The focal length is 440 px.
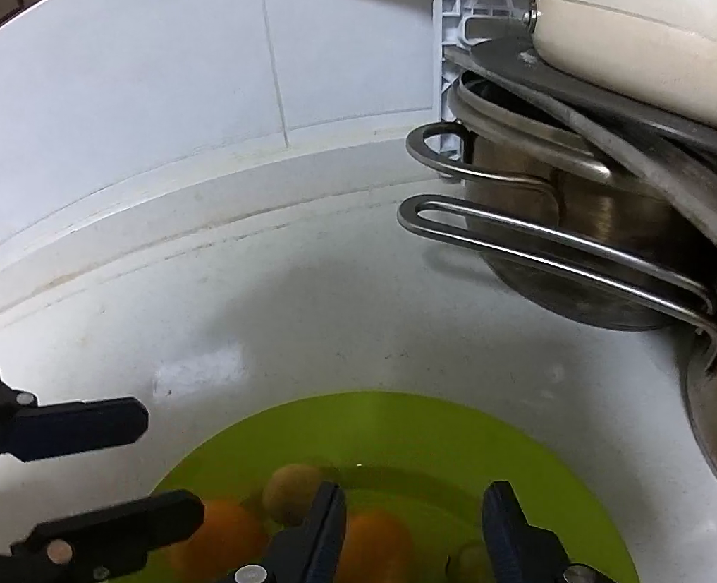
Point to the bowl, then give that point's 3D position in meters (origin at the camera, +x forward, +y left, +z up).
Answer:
[577,526], at (0.133, -0.084, -0.088)

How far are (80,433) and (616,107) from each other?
0.786 feet

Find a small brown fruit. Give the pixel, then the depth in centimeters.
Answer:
(469, 567), 12.6 centimeters

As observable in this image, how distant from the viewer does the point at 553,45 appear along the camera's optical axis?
18.3 cm

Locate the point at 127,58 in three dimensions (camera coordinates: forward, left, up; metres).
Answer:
(0.263, 0.177, 0.184)

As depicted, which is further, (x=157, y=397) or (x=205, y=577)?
(x=157, y=397)

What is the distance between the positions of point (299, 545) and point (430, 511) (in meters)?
0.096

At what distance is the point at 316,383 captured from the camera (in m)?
0.225

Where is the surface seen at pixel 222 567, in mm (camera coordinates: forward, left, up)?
(129, 53, -96)

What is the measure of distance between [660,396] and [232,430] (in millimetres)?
223

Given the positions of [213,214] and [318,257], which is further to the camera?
[213,214]

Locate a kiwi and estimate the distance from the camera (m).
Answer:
[290, 491], 0.153 m

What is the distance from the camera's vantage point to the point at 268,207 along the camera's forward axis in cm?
36.1

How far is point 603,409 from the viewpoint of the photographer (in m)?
0.191

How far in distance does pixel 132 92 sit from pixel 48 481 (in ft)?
0.905

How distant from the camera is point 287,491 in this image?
0.501 ft

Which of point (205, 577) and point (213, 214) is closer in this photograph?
point (205, 577)

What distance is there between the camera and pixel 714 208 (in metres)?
0.104

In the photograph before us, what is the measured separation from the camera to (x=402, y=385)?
0.714 ft

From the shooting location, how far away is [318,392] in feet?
0.723
